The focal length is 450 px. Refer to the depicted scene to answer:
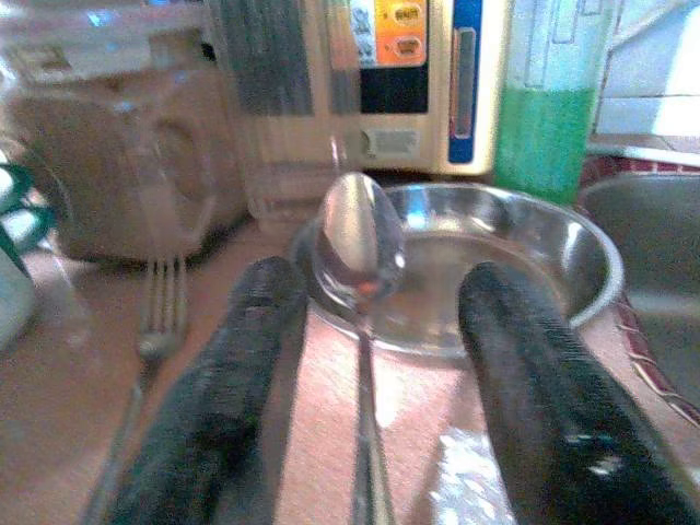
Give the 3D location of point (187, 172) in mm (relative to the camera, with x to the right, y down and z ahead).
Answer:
(-95, -52, 253)

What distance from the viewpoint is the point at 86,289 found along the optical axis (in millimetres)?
270

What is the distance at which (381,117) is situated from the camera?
0.319 meters

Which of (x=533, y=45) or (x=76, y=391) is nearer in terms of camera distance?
(x=76, y=391)

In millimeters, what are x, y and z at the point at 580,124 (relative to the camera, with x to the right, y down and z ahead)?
(149, -90, 283)

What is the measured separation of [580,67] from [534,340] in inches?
10.07

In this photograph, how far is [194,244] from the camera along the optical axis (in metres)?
0.266

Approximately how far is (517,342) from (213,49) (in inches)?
9.89

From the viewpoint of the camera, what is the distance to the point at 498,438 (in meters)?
0.073

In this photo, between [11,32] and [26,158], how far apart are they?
0.062 metres

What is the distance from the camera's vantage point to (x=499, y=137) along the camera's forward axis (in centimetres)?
30.8

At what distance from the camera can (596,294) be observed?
18.8cm

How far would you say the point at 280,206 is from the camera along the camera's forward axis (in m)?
0.305

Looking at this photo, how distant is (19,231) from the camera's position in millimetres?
239

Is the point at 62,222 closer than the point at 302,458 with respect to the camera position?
No

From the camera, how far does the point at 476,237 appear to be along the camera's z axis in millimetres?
267

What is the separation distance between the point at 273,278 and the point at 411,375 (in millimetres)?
110

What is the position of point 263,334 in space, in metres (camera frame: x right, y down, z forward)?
(-0.015, 0.012, 0.072)

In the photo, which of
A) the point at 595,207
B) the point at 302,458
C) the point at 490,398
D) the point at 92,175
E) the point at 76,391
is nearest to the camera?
the point at 490,398

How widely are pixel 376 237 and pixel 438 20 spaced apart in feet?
0.569

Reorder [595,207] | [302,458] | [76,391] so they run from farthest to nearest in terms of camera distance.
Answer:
[595,207] > [76,391] > [302,458]

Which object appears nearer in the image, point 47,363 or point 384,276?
point 384,276

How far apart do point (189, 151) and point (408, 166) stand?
0.524ft
